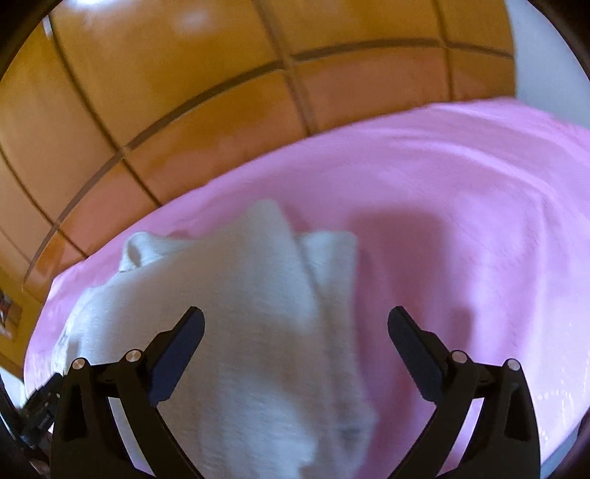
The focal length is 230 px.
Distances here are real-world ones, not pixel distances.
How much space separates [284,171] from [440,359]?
0.34 meters

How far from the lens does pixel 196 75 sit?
29.6 cm

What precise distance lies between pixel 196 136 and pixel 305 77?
24.1 centimetres

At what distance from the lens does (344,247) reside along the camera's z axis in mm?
178

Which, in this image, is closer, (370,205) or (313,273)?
(313,273)

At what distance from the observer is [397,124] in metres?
0.36

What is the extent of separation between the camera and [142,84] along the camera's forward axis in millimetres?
271

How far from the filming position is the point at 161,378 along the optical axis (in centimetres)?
6.3

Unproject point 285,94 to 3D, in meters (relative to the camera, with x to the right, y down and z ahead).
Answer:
(-0.024, -0.284, 0.363)

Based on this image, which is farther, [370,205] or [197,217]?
[197,217]

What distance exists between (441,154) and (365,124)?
186 millimetres

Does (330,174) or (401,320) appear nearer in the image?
(401,320)

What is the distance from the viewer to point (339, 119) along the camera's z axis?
41.6 centimetres

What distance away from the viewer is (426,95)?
0.38 meters

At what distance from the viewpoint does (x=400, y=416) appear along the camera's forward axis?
0.10m

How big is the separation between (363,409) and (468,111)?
564mm

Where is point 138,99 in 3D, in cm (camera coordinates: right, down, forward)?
(-30.3, -28.1, 29.1)

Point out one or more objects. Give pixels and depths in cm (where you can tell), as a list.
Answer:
- pink bedspread [461,221]: 17.5 cm
- white wall [545,55]
